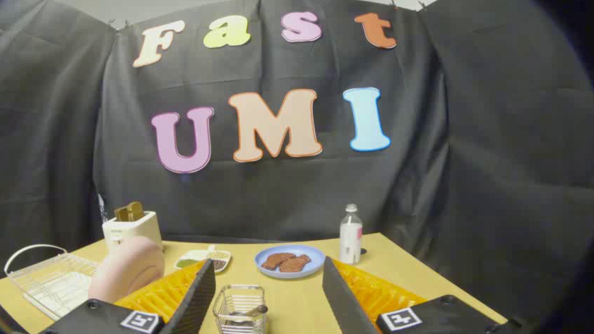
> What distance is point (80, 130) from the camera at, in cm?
73.8 cm
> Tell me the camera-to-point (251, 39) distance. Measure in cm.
89.7 cm
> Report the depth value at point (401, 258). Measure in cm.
55.0 cm
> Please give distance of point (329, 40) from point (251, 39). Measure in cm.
35.8 cm
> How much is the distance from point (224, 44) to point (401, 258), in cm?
117.5 cm
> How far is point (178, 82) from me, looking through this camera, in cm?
88.1 cm
